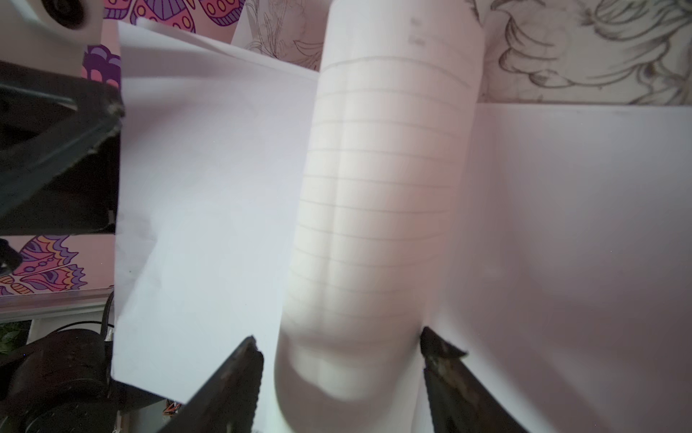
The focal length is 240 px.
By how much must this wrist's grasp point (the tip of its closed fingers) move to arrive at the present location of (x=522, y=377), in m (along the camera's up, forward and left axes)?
(-0.011, 0.003, -0.073)

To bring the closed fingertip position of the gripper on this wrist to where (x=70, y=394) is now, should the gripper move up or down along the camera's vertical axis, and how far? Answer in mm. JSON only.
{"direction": "down", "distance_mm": 102}

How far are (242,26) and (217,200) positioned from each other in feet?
0.931

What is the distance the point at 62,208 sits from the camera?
12.3cm

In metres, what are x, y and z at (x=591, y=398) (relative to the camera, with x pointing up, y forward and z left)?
(-0.061, 0.085, -0.089)

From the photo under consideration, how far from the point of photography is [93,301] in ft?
1.676

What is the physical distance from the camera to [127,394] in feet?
0.809

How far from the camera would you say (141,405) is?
0.251m

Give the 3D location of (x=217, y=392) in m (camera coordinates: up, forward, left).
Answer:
(-0.047, 0.068, 0.034)

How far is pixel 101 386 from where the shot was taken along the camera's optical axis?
0.236 meters

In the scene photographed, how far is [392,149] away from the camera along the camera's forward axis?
7.7 cm

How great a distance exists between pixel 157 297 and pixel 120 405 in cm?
18.6

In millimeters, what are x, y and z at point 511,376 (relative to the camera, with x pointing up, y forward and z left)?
(-63, 101, -71)

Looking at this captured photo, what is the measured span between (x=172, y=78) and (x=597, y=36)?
19.3cm

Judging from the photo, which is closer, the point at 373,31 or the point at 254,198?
the point at 373,31

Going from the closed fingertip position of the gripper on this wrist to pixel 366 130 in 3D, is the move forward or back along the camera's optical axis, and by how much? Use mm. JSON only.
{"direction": "back", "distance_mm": 18}

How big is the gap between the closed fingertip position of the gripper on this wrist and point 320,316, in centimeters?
2.1

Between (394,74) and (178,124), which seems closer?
(394,74)

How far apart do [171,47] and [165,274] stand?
0.119m

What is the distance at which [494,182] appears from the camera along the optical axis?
11.2cm

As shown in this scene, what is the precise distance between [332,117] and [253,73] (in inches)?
3.02

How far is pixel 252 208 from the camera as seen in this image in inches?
5.53

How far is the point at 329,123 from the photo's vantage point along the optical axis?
84 millimetres

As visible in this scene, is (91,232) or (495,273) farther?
(91,232)

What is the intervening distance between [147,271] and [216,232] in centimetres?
5.1

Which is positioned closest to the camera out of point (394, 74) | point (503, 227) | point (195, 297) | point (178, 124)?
point (394, 74)

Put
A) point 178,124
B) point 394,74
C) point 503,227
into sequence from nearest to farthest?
point 394,74 → point 503,227 → point 178,124
